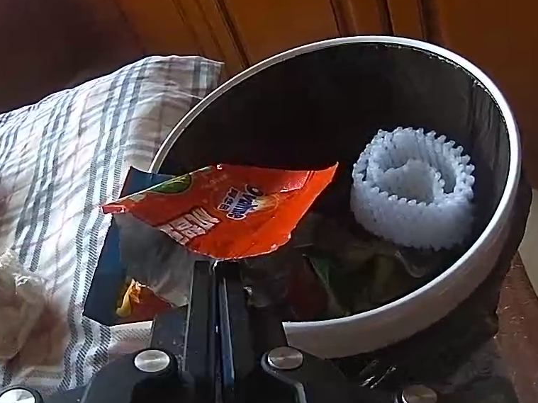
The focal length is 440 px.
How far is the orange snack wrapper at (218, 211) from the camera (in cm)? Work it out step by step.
Physical span ≈ 6.6 cm
Opposite edges: (103, 211), (306, 212)
Span in pixels = √((306 − 103)² + (212 − 211)²) = 203 px
Depth = focal length × physical span / span in pixels = 440 × 6.6 / 203 = 14.3 cm
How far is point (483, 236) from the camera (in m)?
0.14
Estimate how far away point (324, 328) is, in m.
0.14
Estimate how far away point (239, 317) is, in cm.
9.5
